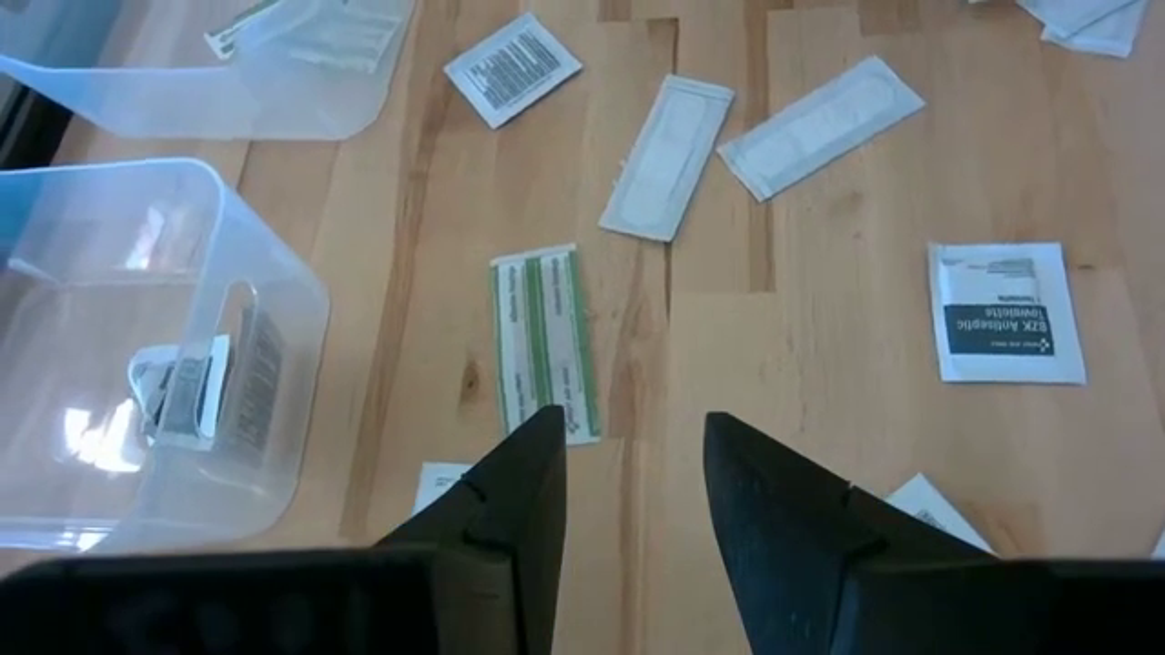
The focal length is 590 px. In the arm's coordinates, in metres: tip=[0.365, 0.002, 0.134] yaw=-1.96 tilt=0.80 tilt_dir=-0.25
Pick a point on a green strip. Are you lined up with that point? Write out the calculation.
Green strip: pixel (539, 342)
Where the gripper would land if lowered vertically: (664, 523)
Offset right in the picture ≈ -0.049 m
Offset up in the picture ≈ 0.075 m
Picture right, in the arm's axes = (cos(yaw), sin(yaw)) = (cos(-1.96), sin(-1.96)) = (-0.379, -0.925)
Picture up, in the arm's axes = (-sin(yaw), cos(yaw)) = (0.925, -0.379)
Move = offset right · picture right + offset up · picture up = -0.049 · (-0.379, -0.925) + 0.075 · (0.925, -0.379) = (0.088, 0.017) m
New position = tip + move = (0.365, 0.002) + (0.088, 0.017) = (0.453, 0.019) m
Length of the move = √(0.088² + 0.017²) = 0.090 m
Lined up (within 0.02 m)? 0.090 ≥ 0.02, so no
